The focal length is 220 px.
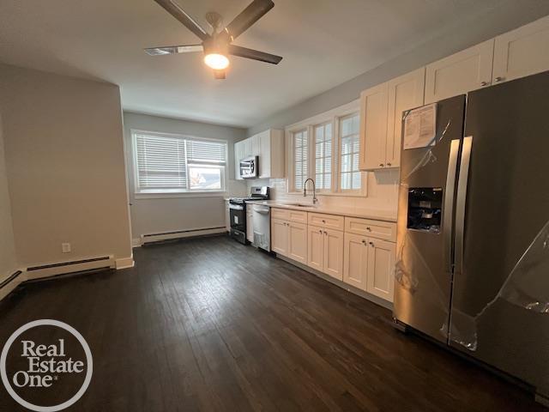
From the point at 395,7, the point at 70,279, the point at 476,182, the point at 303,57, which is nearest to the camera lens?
the point at 476,182

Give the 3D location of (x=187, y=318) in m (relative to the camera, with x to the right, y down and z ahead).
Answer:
(-0.83, 1.07, 2.10)

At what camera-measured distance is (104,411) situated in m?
1.23

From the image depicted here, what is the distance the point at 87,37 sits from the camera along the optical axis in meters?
2.18

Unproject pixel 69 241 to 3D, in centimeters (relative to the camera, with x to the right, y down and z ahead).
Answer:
(-292, 51, 313)

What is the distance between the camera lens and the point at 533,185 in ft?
4.07

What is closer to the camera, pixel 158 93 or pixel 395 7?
pixel 395 7

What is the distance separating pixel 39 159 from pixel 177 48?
100 inches

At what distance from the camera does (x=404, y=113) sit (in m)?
1.85

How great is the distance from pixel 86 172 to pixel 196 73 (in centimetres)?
211

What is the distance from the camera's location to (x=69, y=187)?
3.09 meters

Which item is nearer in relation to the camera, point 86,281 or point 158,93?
point 86,281

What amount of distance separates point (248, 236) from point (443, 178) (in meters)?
3.62

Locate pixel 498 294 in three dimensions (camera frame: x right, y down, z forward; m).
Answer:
(1.39, 0.55, 1.37)

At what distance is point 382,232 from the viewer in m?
2.16

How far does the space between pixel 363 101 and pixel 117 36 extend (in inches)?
105

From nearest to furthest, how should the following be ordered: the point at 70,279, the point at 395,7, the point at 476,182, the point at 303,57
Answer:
the point at 476,182 → the point at 395,7 → the point at 303,57 → the point at 70,279

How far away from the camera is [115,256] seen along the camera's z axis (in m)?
3.41

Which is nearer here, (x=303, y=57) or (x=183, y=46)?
(x=183, y=46)

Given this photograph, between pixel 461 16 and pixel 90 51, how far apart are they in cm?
371

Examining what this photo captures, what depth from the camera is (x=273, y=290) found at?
2631mm

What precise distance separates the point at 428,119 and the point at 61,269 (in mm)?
4626

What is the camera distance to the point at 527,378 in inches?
50.6
